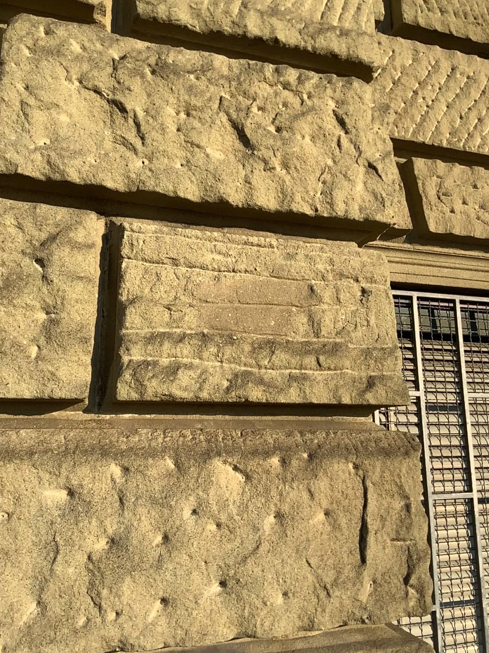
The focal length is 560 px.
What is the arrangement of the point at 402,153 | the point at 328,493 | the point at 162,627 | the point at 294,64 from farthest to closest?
the point at 402,153
the point at 294,64
the point at 328,493
the point at 162,627

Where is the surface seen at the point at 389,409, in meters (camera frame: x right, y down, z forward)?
(0.40, 0.23, 1.55)

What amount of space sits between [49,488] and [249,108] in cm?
106

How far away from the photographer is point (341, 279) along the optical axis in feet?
4.95

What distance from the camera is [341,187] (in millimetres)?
1544

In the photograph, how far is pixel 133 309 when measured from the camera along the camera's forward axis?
1.30m

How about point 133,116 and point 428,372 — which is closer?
point 133,116

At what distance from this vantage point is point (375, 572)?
52.1 inches

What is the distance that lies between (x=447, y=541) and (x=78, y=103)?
194cm

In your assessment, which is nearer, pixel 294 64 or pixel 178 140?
pixel 178 140

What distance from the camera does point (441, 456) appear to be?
216cm

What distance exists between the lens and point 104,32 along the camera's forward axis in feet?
4.87

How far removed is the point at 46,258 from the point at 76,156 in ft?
0.89

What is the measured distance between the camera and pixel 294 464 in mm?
1315

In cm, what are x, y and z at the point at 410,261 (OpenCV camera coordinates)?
(62, -24, 209)

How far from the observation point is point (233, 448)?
1.29 meters

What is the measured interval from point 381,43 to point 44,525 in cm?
179

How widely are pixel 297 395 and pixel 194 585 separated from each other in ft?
1.57

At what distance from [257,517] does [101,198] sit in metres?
0.85

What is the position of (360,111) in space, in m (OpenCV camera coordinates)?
(0.34, -0.63, 1.62)

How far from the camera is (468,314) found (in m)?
2.22

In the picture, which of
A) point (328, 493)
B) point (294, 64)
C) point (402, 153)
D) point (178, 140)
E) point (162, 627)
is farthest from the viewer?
point (402, 153)

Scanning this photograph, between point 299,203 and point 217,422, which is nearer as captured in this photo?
point 217,422
